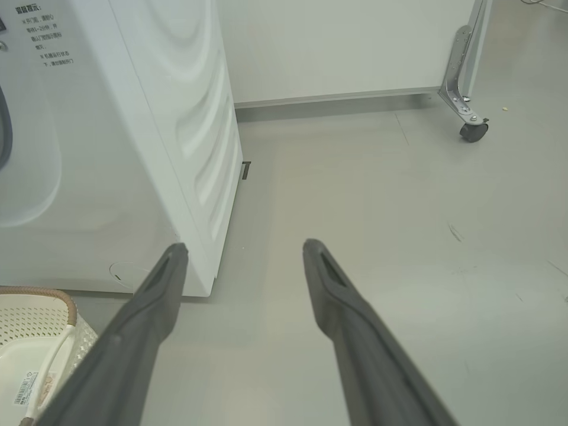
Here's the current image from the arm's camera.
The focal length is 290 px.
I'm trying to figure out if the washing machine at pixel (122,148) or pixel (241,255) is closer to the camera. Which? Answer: the washing machine at pixel (122,148)
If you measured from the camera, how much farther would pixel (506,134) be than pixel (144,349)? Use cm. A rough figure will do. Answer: 78 centimetres
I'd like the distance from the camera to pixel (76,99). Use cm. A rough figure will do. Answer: 24 centimetres
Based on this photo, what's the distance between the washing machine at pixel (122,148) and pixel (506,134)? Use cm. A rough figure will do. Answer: 96 centimetres
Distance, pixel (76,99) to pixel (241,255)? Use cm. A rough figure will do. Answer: 43 centimetres
